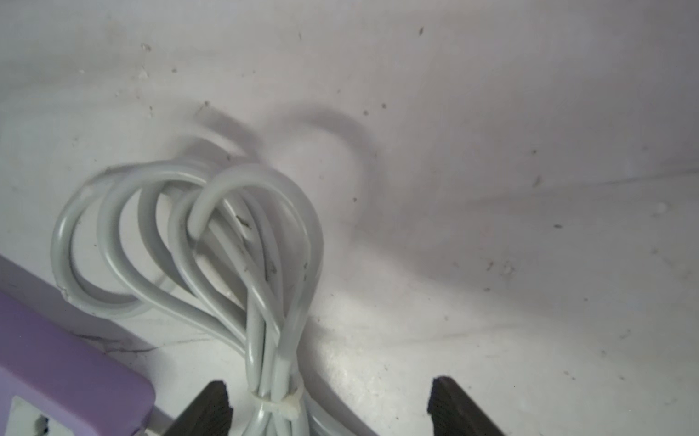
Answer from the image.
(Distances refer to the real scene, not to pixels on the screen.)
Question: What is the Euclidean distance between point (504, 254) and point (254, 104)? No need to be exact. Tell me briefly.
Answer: The Euclidean distance from point (504, 254) to point (254, 104) measures 12 centimeters.

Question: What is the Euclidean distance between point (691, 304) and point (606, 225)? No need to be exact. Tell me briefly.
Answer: The Euclidean distance from point (691, 304) to point (606, 225) measures 4 centimeters.

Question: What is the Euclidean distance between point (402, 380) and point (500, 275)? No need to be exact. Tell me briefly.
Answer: The Euclidean distance from point (402, 380) to point (500, 275) measures 6 centimeters.

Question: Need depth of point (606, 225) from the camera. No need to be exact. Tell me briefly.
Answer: The camera sees point (606, 225) at a depth of 12 centimeters.

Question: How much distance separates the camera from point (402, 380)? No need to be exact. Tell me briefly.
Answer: Point (402, 380) is at a depth of 14 centimeters.

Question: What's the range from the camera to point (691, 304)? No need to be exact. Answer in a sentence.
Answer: Relative to the camera, point (691, 304) sits at a depth of 12 centimeters.

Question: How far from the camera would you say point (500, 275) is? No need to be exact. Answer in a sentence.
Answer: From the viewpoint of this photo, point (500, 275) is 13 centimeters away.

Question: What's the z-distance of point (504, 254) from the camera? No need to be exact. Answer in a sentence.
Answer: From where the picture was taken, point (504, 254) is about 13 centimeters away.

